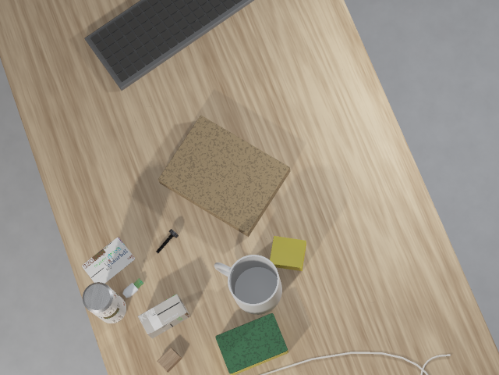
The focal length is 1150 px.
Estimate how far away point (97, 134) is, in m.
2.182
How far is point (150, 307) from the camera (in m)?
2.088
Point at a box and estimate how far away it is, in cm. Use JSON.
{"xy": [164, 316], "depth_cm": 203.0}
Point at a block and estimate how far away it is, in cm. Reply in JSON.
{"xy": [288, 253], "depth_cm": 206.3}
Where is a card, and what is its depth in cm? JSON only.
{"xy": [108, 262], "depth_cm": 211.5}
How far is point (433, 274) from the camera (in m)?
2.062
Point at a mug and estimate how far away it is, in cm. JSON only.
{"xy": [253, 283], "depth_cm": 208.0}
